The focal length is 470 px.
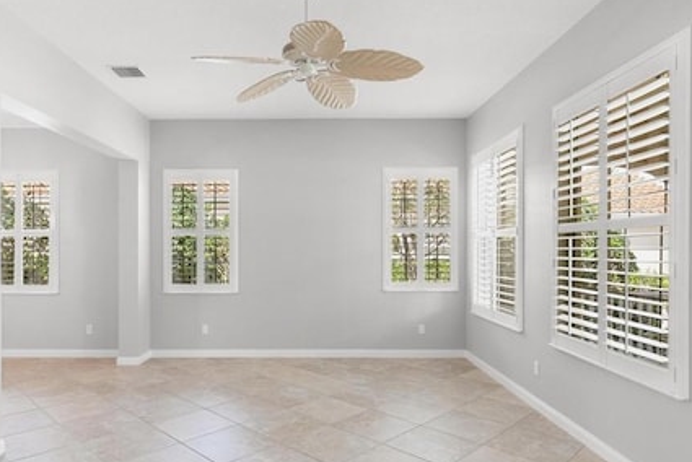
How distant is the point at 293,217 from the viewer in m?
5.83

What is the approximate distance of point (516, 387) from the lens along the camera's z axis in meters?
4.43

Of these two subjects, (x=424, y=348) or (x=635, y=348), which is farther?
(x=424, y=348)

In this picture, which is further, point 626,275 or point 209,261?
point 209,261

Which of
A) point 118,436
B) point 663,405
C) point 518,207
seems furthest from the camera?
point 518,207

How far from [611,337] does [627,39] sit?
5.82ft

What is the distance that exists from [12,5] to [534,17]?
11.3 feet

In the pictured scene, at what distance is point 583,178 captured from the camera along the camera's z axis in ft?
11.1

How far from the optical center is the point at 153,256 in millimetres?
5671

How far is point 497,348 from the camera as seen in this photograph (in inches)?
195

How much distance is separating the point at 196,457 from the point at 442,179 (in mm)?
4269

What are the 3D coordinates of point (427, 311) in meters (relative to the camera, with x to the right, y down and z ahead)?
(0.97, 1.00, 5.90)

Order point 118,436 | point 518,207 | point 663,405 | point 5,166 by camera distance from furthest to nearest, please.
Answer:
1. point 5,166
2. point 518,207
3. point 118,436
4. point 663,405

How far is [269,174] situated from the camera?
5.82 metres

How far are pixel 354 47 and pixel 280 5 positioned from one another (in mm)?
754

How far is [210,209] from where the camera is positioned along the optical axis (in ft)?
18.9

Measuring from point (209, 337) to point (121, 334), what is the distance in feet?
3.34

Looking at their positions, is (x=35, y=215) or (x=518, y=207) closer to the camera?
(x=518, y=207)

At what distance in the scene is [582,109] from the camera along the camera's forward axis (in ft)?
11.1

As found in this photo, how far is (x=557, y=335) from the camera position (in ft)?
12.0

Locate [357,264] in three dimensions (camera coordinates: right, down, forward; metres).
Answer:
(0.12, 0.42, 5.87)

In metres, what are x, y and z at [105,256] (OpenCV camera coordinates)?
(-3.03, 0.32, 5.69)

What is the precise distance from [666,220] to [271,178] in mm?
4165
